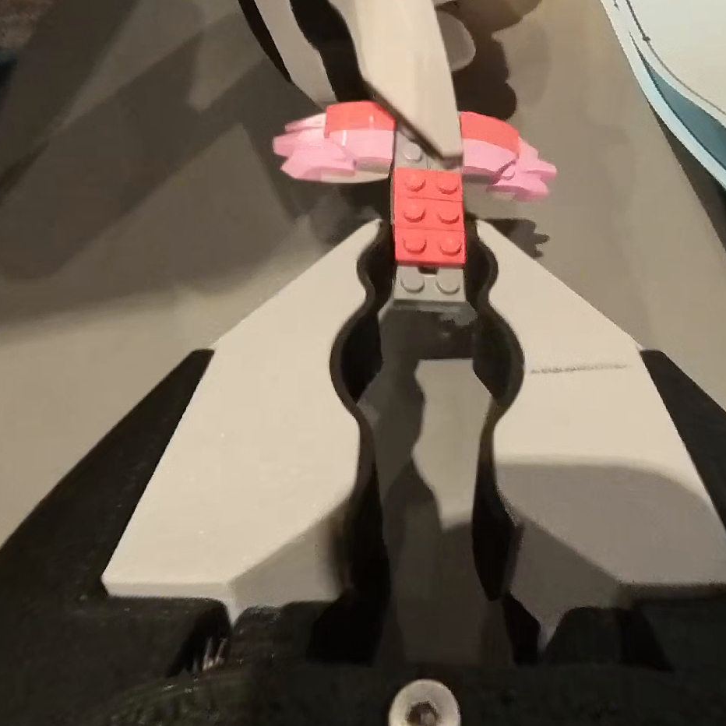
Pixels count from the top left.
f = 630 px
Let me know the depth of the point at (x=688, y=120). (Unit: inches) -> approx. 7.7 in
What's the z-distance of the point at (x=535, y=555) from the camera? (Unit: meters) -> approx. 0.070 m
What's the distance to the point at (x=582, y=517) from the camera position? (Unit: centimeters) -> approx. 7.1 cm
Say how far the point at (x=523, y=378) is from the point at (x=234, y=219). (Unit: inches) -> approx. 5.6 in
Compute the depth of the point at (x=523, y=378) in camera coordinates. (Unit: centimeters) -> approx. 8.9 cm
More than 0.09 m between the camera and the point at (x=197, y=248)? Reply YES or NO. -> YES
